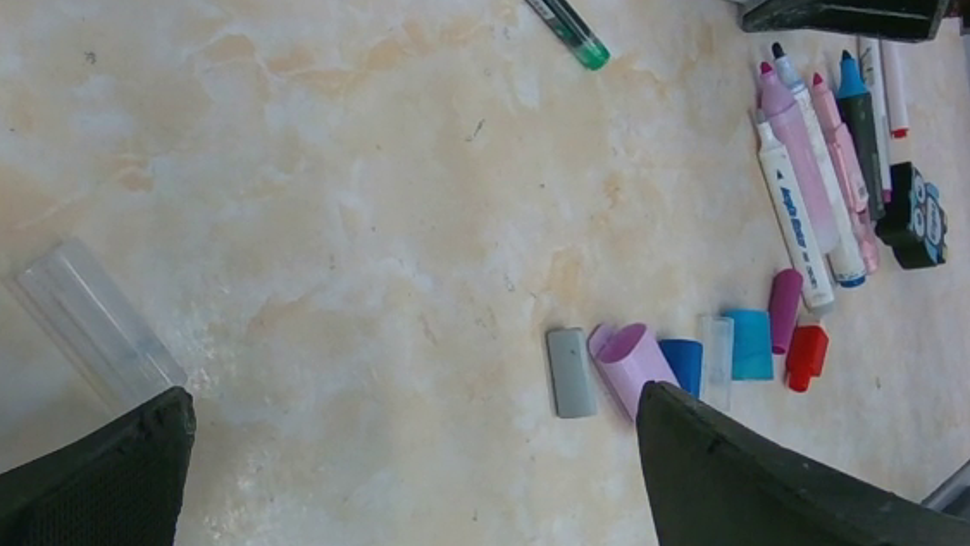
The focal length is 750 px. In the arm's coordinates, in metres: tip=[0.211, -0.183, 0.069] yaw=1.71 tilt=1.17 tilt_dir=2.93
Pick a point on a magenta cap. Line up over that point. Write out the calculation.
Magenta cap: pixel (629, 357)
Spot straight below the gripper: (282, 408)
Gap right in the picture ≈ 0.125 m
Gap up in the picture ≈ 0.020 m
Picture right, in the arm's axes = (cos(yaw), sin(yaw)) = (cos(1.71), sin(1.71)) = (-0.139, 0.990)
Picture up, in the arm's axes = (-sin(yaw), cos(yaw)) = (-0.990, -0.139)
Move = gap right × picture right + gap up × picture up = 0.125 × (-0.139, 0.990) + 0.020 × (-0.990, -0.139) = (-0.037, 0.121) m
New position = tip + move = (0.211, -0.183) + (-0.037, 0.121) = (0.174, -0.062) m
Distance to move = √((-0.037)² + 0.121²) = 0.127 m
Already lined up (within 0.02 m)? 0.127 ≥ 0.02, so no
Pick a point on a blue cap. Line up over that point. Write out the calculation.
Blue cap: pixel (750, 321)
Spot straight below the gripper: (282, 408)
Gap right in the picture ≈ 0.221 m
Gap up in the picture ≈ 0.042 m
Picture right, in the arm's axes = (cos(yaw), sin(yaw)) = (cos(1.71), sin(1.71)) = (-0.139, 0.990)
Picture up, in the arm's axes = (-sin(yaw), cos(yaw)) = (-0.990, -0.139)
Move = gap right × picture right + gap up × picture up = 0.221 × (-0.139, 0.990) + 0.042 × (-0.990, -0.139) = (-0.072, 0.213) m
New position = tip + move = (0.211, -0.183) + (-0.072, 0.213) = (0.139, 0.030) m
Distance to move = √((-0.072)² + 0.213²) = 0.225 m
Already lined up (within 0.02 m)? 0.225 ≥ 0.02, so no
